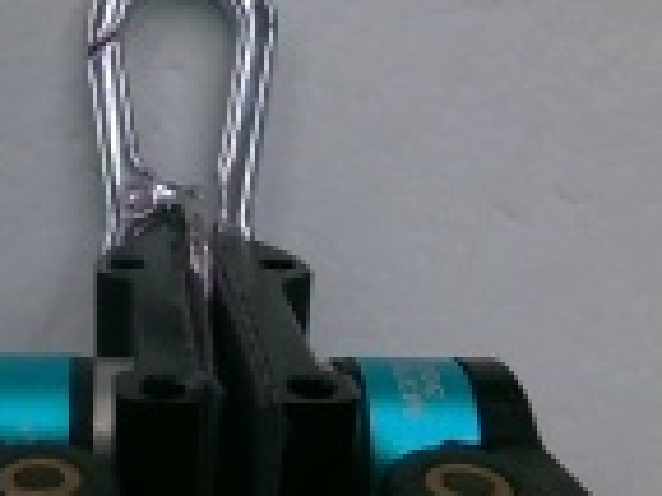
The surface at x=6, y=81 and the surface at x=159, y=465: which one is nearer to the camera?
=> the surface at x=159, y=465
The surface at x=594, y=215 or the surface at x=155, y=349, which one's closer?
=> the surface at x=155, y=349
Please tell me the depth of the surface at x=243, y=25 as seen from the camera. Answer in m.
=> 0.126 meters
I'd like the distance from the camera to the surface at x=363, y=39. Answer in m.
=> 0.133 meters
